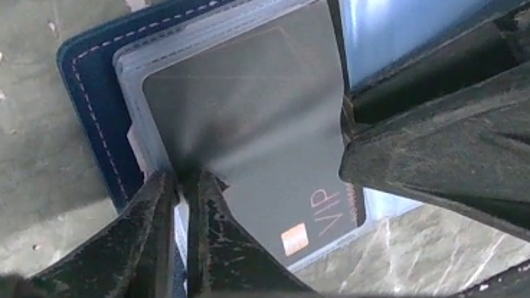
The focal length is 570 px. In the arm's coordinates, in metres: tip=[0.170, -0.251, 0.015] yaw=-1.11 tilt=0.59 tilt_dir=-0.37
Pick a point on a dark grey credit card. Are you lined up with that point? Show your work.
Dark grey credit card: at (252, 113)
Where the gripper would land: (194, 165)
Offset right in the image ≈ 0.012 m
Offset up in the image ≈ 0.018 m
Image right, in the arm's axes = (cos(yaw), sin(yaw)) = (cos(-1.11), sin(-1.11)) = (0.445, -0.896)
Image up, in the arm's axes = (-sin(yaw), cos(yaw)) = (0.896, 0.445)
Move = offset right · image right + offset up · image up = 0.012 · (0.445, -0.896) + 0.018 · (0.896, 0.445) = (0.021, -0.003) m
Target = tip + move = (0.170, -0.251) + (0.021, -0.003) = (0.191, -0.254) m
Distance to move = √(0.021² + (-0.003)²) = 0.021 m
Lined up (within 0.02 m)? 0.021 ≥ 0.02, so no
